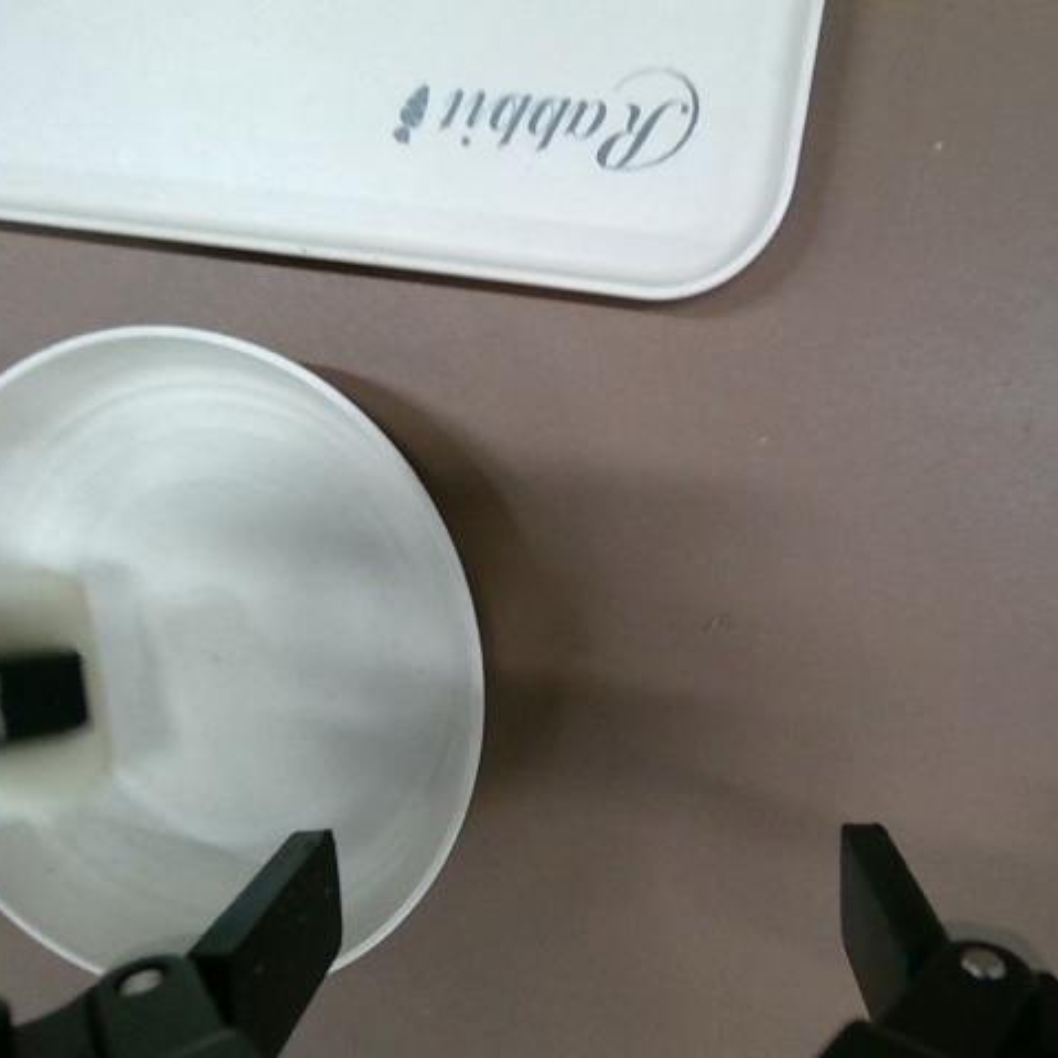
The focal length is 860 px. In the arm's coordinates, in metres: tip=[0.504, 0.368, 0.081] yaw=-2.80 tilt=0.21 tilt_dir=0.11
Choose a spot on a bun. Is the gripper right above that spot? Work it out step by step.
Bun: pixel (38, 640)
Spot straight below the gripper: (666, 720)
Error right in the image ≈ -0.195 m
Error up in the image ≈ 0.023 m
Image right, in the arm's axes = (cos(yaw), sin(yaw)) = (cos(-2.80), sin(-2.80)) = (-0.942, -0.335)
Image up, in the arm's axes = (-sin(yaw), cos(yaw)) = (0.335, -0.942)
Move = error right × image right + error up × image up = -0.195 × (-0.942, -0.335) + 0.023 × (0.335, -0.942) = (0.191, 0.044) m
New position = tip + move = (0.504, 0.368) + (0.191, 0.044) = (0.695, 0.412) m
Distance to move = √(0.191² + 0.044²) = 0.196 m
Lined up (within 0.02 m)? 0.196 ≥ 0.02, so no
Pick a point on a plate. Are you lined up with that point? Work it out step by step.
Plate: pixel (267, 598)
Spot straight below the gripper: (666, 720)
Error right in the image ≈ -0.126 m
Error up in the image ≈ 0.034 m
Image right, in the arm's axes = (cos(yaw), sin(yaw)) = (cos(-2.80), sin(-2.80)) = (-0.942, -0.335)
Image up, in the arm's axes = (-sin(yaw), cos(yaw)) = (0.335, -0.942)
Move = error right × image right + error up × image up = -0.126 × (-0.942, -0.335) + 0.034 × (0.335, -0.942) = (0.130, 0.010) m
New position = tip + move = (0.504, 0.368) + (0.130, 0.010) = (0.634, 0.378) m
Distance to move = √(0.130² + 0.010²) = 0.130 m
Lined up (within 0.02 m)? 0.130 ≥ 0.02, so no
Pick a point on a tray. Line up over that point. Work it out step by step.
Tray: pixel (378, 111)
Spot straight below the gripper: (666, 720)
Error right in the image ≈ -0.082 m
Error up in the image ≈ 0.177 m
Image right, in the arm's axes = (cos(yaw), sin(yaw)) = (cos(-2.80), sin(-2.80)) = (-0.942, -0.335)
Image up, in the arm's axes = (-sin(yaw), cos(yaw)) = (0.335, -0.942)
Move = error right × image right + error up × image up = -0.082 × (-0.942, -0.335) + 0.177 × (0.335, -0.942) = (0.137, -0.139) m
New position = tip + move = (0.504, 0.368) + (0.137, -0.139) = (0.641, 0.229) m
Distance to move = √(0.137² + (-0.139)²) = 0.195 m
Lined up before moving (within 0.02 m)? 0.195 ≥ 0.02, so no
